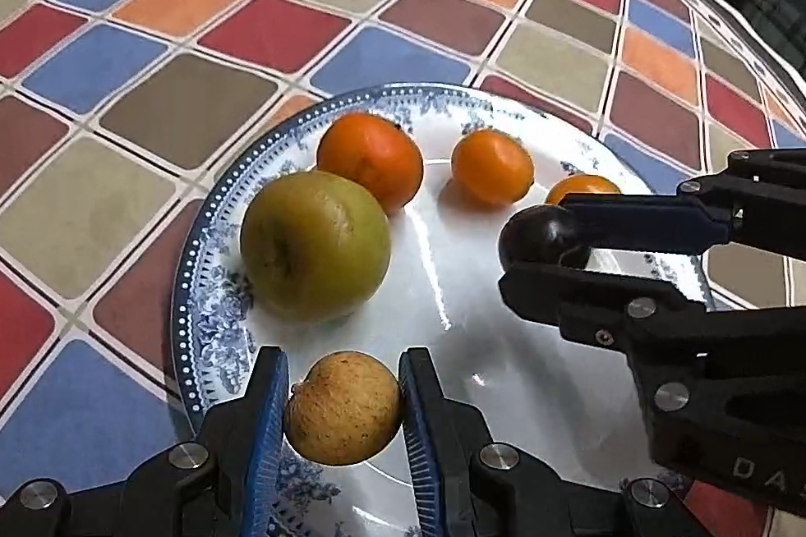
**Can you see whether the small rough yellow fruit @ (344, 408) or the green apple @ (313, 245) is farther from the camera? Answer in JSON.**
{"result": "green apple"}

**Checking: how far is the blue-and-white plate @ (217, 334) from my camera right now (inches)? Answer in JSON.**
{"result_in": 6.3}

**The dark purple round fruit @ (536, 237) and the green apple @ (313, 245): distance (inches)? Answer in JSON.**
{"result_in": 2.6}

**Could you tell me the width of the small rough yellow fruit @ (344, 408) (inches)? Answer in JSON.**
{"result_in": 1.0}

